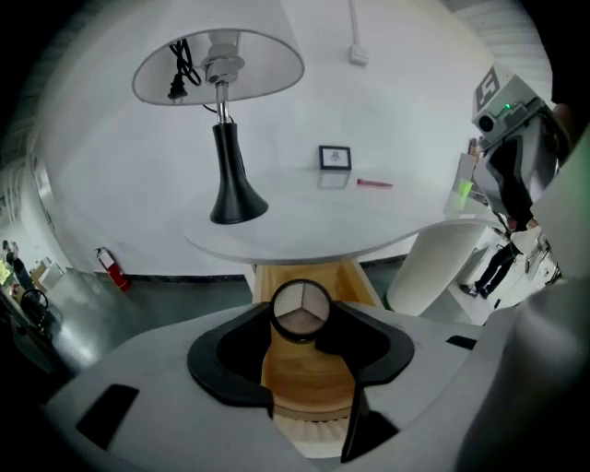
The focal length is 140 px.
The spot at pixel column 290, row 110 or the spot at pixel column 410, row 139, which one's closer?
The spot at pixel column 290, row 110.

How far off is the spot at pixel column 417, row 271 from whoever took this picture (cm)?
About 55.3 cm.

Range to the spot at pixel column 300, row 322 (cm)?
About 10.1 cm.

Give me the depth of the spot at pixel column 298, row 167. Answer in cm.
About 62.0 cm.

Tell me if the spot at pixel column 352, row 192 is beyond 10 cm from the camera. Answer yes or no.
Yes.

